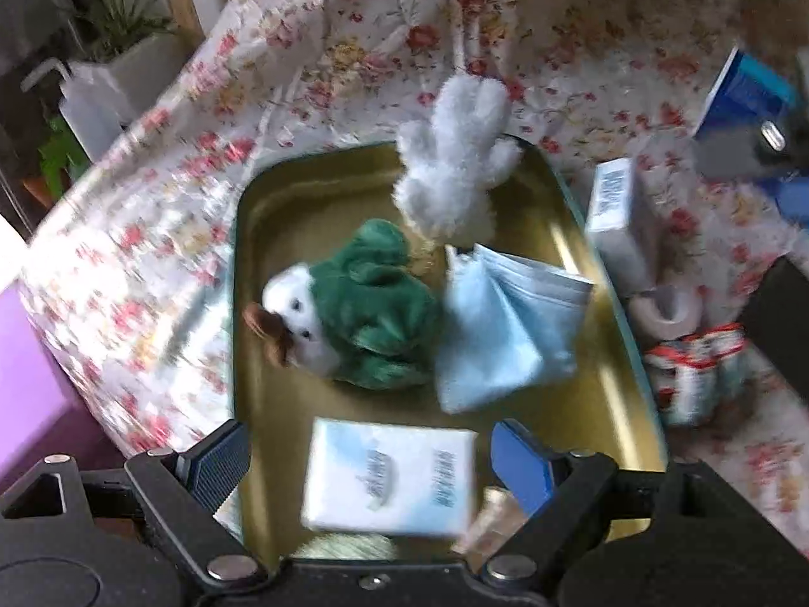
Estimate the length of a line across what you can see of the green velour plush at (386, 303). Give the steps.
True size ≈ 5.1 cm
Opposite edges: (321, 320), (431, 292)
Size in the image = √((431 - 321)² + (320 - 292)²) = 114 px
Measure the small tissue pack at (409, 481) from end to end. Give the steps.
True size ≈ 7.5 cm
Opposite edges: (307, 473), (473, 486)
Size in the image = √((473 - 307)² + (486 - 473)²) = 167 px
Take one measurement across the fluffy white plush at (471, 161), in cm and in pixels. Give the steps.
True size ≈ 6.9 cm
Opposite edges: (398, 149), (512, 169)
Size in the image = √((512 - 398)² + (169 - 149)²) = 116 px
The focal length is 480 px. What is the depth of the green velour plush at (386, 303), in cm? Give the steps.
Distance = focal length × true size / size in the image = 480 × 5.1 / 114 = 21.5 cm
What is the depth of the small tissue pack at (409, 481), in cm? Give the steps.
Distance = focal length × true size / size in the image = 480 × 7.5 / 167 = 21.6 cm
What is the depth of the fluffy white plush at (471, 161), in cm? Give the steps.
Distance = focal length × true size / size in the image = 480 × 6.9 / 116 = 28.6 cm
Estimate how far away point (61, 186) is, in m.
0.652
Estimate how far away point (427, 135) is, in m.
0.270
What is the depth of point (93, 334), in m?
0.292
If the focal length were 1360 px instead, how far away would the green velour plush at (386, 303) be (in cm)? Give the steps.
Distance = focal length × true size / size in the image = 1360 × 5.1 / 114 = 60.8 cm
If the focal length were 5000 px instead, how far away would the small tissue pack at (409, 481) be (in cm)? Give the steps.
Distance = focal length × true size / size in the image = 5000 × 7.5 / 167 = 224.6 cm
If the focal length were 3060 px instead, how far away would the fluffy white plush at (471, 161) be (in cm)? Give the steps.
Distance = focal length × true size / size in the image = 3060 × 6.9 / 116 = 182.0 cm
